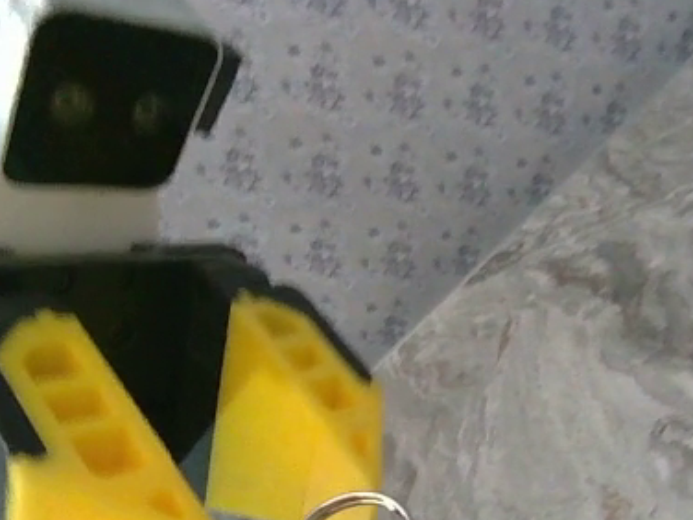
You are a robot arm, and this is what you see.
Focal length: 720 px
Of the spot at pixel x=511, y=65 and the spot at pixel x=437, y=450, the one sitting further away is the spot at pixel x=511, y=65.
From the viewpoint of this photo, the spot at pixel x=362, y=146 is 759 mm away.
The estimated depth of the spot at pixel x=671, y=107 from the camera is 724 mm.
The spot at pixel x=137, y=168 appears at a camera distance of 171 mm.
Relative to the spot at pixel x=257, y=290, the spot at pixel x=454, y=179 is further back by 618 mm.
